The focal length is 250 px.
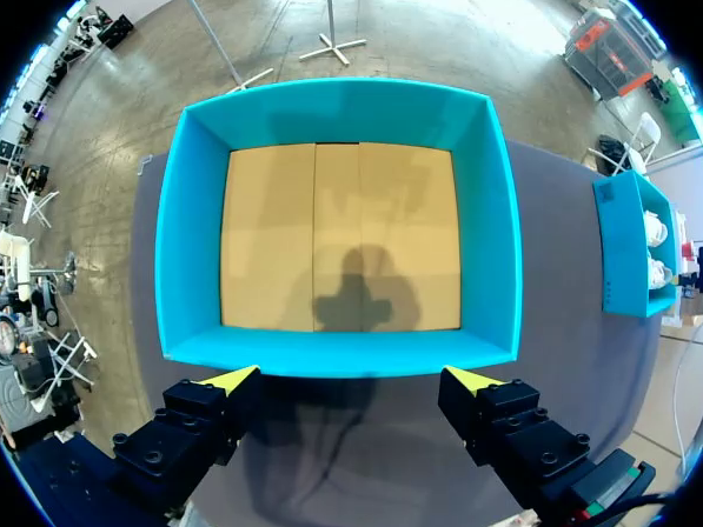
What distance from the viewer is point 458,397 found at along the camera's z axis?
3.15 inches

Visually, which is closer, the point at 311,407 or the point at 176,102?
the point at 311,407

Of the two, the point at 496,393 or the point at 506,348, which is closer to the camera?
the point at 496,393

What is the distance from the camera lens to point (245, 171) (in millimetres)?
345

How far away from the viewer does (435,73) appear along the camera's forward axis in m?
1.206

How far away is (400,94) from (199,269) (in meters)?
0.328

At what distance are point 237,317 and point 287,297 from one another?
86mm

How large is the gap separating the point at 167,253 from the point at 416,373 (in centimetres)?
28.0

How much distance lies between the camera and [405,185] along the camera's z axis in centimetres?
34.4

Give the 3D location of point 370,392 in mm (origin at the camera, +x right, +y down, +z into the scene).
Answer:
(28, 190, 332)

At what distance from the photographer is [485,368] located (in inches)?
13.20

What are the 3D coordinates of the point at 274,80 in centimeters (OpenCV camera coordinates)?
(-47.7, -115.7, 120.1)

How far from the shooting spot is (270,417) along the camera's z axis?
329 mm

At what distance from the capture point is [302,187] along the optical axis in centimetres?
34.4

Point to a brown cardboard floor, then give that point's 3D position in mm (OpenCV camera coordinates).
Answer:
(337, 235), at (-19, -38, 340)

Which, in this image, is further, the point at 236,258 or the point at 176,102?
the point at 176,102

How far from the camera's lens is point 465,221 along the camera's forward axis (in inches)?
12.62

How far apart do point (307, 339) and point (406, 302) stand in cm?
14.2
